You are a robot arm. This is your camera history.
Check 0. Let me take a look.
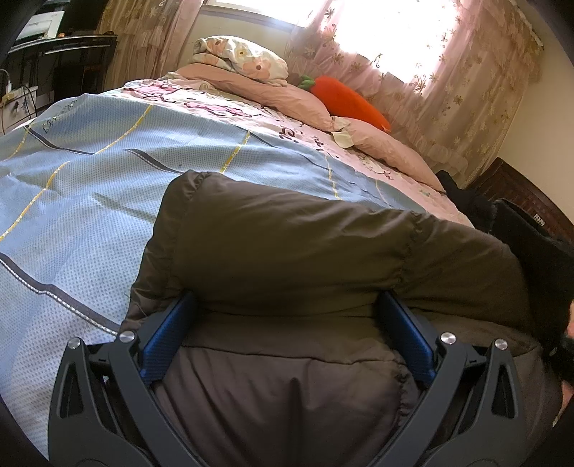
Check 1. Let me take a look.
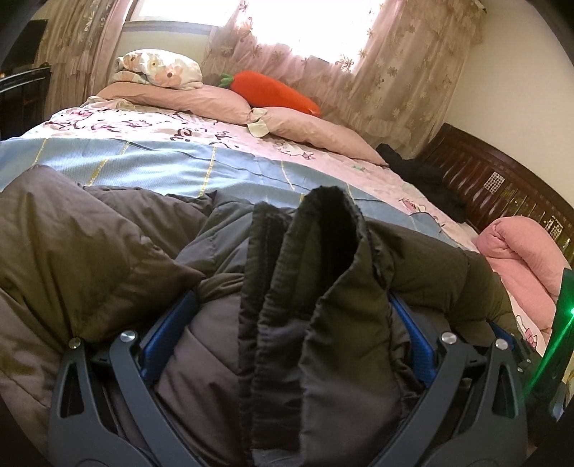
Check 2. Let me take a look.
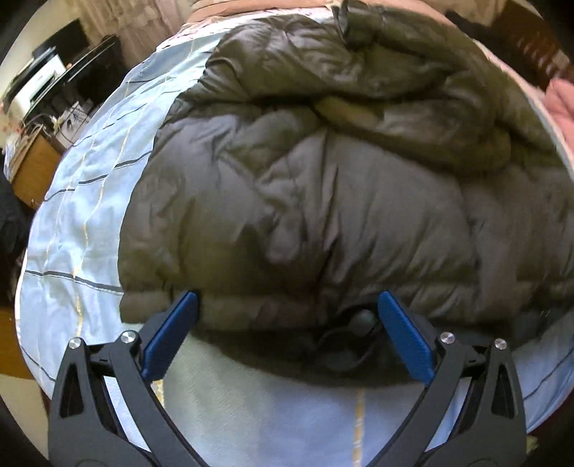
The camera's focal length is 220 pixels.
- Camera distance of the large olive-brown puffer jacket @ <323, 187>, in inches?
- Somewhere near 5.8 inches.
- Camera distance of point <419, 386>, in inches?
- Roughly 4.5 inches from the viewpoint.
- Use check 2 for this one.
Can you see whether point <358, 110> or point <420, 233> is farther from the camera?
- I think point <358, 110>.
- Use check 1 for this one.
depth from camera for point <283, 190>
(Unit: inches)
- Around 13.6 inches.
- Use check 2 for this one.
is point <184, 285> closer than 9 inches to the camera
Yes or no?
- yes
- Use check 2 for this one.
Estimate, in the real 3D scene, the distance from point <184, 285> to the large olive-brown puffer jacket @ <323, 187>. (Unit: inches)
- Estimated: 4.5 inches.
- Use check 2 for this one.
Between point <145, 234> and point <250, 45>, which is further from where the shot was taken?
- I think point <250, 45>.
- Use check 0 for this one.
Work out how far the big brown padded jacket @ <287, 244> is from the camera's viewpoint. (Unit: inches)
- Around 3.9 inches.
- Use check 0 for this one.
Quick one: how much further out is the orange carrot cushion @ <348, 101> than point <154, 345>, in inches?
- The orange carrot cushion @ <348, 101> is 32.6 inches farther back.
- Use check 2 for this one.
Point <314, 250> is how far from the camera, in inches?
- About 5.0 inches from the camera.
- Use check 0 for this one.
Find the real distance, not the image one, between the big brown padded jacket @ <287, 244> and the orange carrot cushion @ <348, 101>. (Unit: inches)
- roughly 41.2 inches
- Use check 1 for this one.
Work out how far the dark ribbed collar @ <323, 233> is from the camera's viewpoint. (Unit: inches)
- The dark ribbed collar @ <323, 233> sits about 3.9 inches away.
